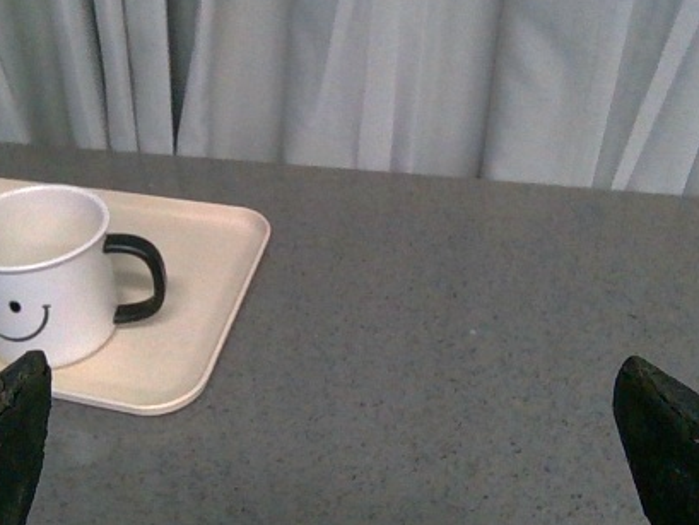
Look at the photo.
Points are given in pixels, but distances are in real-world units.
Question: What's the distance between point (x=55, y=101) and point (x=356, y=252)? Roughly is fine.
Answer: 0.37 metres

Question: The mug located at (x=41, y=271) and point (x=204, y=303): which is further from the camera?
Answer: point (x=204, y=303)

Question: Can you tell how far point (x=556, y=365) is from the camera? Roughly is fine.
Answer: 0.46 metres

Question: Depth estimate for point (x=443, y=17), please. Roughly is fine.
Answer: 0.58 metres

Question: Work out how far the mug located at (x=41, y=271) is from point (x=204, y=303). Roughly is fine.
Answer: 0.14 metres

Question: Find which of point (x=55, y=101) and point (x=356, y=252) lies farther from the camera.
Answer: point (x=55, y=101)

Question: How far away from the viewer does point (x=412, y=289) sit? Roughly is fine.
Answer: 0.51 metres

